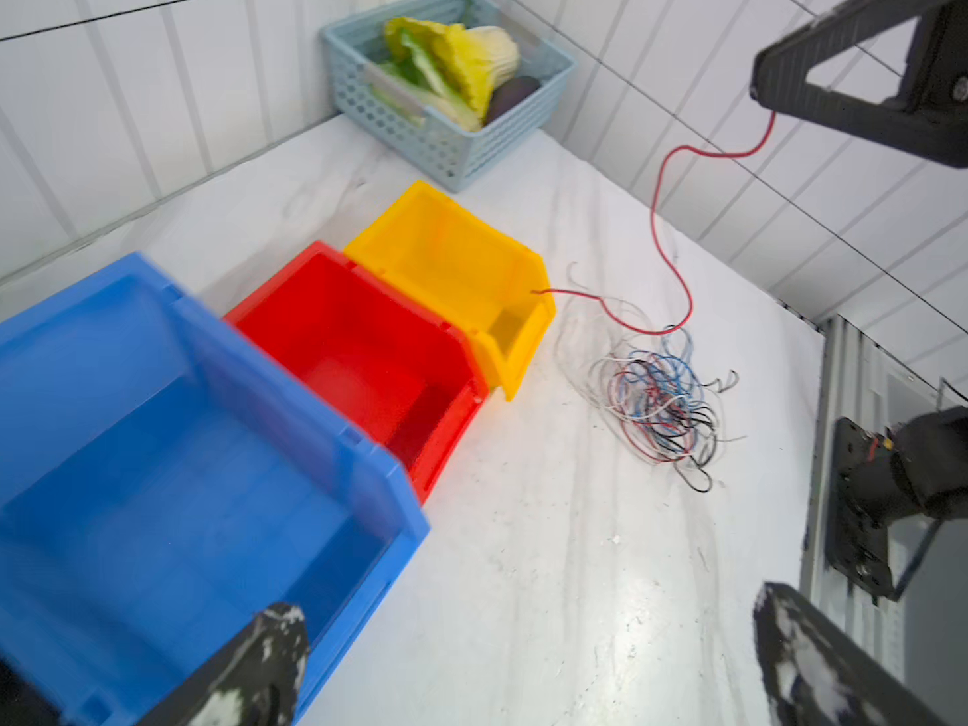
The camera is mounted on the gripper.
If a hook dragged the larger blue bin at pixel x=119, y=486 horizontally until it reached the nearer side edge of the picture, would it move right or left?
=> left
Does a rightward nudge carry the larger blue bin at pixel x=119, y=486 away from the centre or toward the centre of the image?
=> toward the centre
